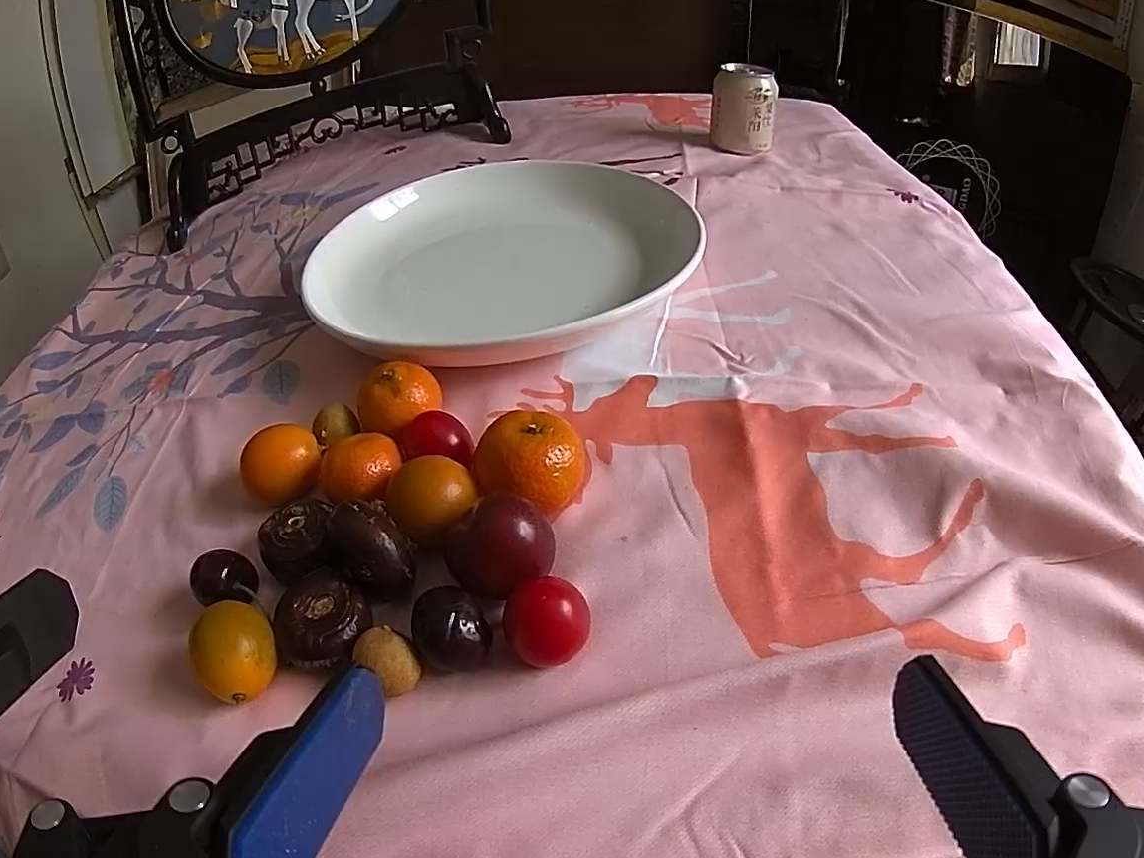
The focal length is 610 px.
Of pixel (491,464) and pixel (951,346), pixel (491,464) is higher.
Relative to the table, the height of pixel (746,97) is 2 inches.
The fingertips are 3 inches off the table.
